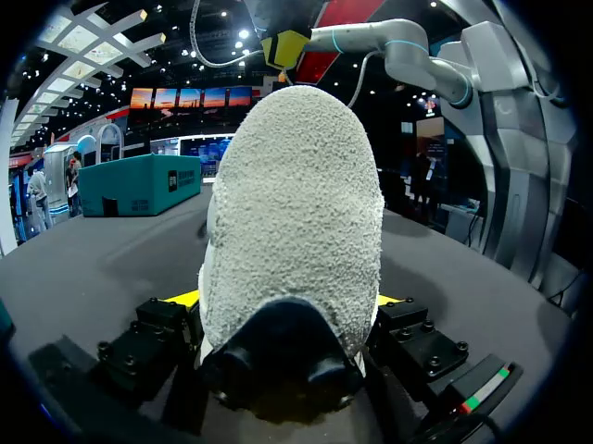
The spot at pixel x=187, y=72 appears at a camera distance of three hundred sixty-five centimetres.
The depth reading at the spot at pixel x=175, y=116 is four hundred seven centimetres.
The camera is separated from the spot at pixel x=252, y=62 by four hundred four centimetres.
